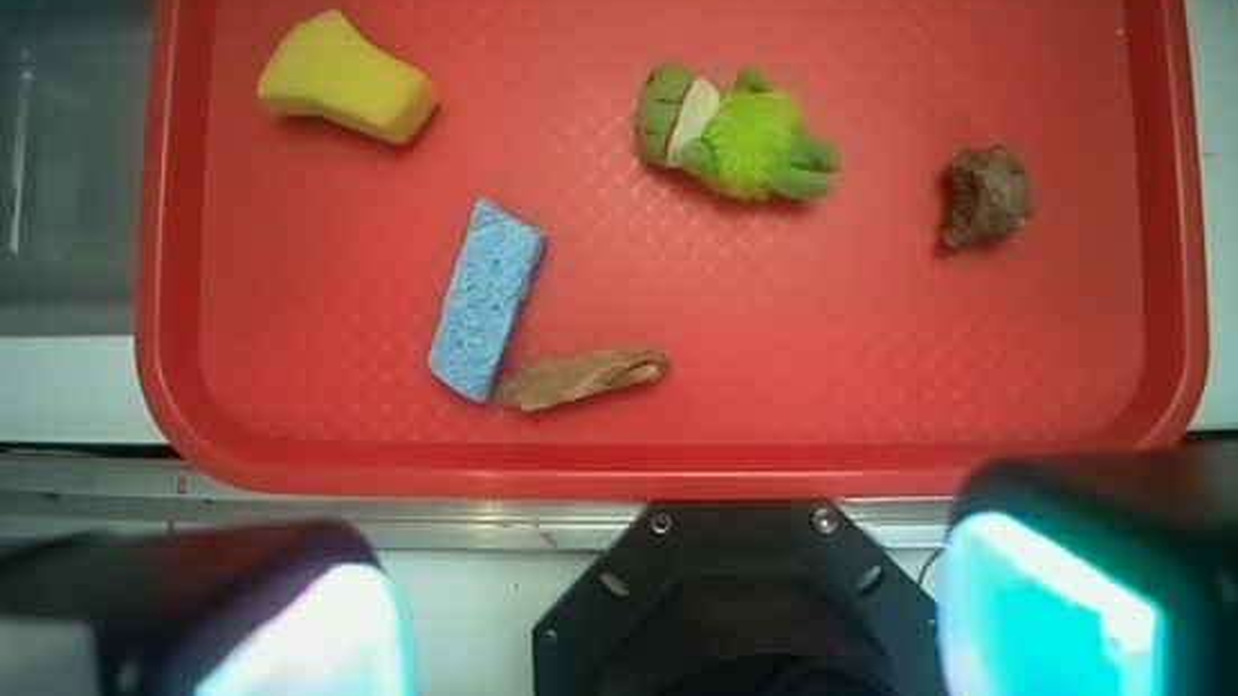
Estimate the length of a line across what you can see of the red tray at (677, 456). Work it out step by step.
Actual size ~ 40.5 cm
Opposite edges: (149, 129), (1191, 129)
Size in the image = 1191 - 149 = 1042 px
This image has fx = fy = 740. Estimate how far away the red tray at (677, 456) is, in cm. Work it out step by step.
Depth = focal length * actual size / size in the image = 740 * 40.5 / 1042 = 28.8 cm
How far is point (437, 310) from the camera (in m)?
0.281
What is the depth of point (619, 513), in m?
0.276
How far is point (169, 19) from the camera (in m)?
0.274
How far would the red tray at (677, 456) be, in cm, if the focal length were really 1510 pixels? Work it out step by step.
Depth = focal length * actual size / size in the image = 1510 * 40.5 / 1042 = 58.7 cm
